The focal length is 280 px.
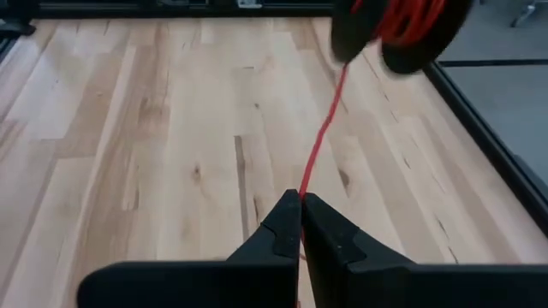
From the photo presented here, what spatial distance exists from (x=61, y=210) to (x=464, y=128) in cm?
55.9

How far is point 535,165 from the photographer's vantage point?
1.42 metres

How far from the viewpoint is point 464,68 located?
1.89 m

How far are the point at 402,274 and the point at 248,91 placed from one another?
16.84 inches

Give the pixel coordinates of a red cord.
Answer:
[303,190]

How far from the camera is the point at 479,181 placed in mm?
371

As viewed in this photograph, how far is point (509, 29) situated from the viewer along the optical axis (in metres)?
2.24

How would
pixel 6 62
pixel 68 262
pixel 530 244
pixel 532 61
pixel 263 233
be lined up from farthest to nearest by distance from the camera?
pixel 532 61 > pixel 6 62 > pixel 530 244 > pixel 68 262 > pixel 263 233

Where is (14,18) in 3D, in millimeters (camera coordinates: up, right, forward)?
(252, -481, 508)

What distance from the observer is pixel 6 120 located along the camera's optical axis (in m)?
0.38

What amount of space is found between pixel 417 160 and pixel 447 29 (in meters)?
0.31

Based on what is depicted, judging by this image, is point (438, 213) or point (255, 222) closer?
point (255, 222)

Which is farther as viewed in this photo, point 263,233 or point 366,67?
point 366,67

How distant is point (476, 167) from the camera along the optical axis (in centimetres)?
38.6

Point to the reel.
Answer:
[402,25]

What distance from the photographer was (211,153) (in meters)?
0.37

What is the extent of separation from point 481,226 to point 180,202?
36.3 centimetres

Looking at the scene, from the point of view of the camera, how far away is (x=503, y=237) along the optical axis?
326mm

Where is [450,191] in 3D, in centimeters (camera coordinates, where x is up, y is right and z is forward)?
(-4.7, 22.9, 36.0)
